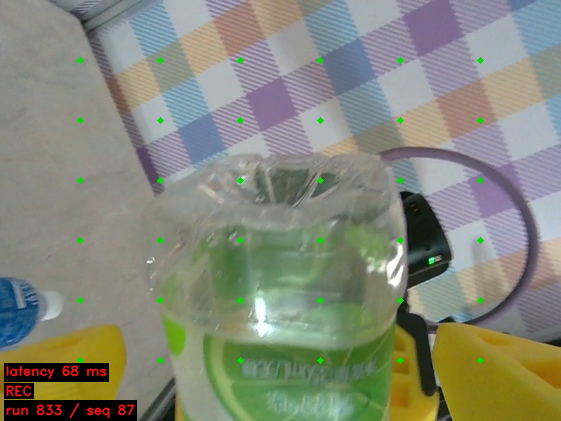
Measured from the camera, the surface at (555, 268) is 684 mm away.
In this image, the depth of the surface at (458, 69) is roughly 674 mm.
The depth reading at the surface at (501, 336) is 79 mm.
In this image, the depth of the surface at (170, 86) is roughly 774 mm.
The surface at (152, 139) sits 796 mm from the camera.
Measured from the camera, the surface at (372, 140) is 718 mm away.
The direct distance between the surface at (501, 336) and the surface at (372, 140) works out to 679 mm.
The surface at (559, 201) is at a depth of 666 mm.
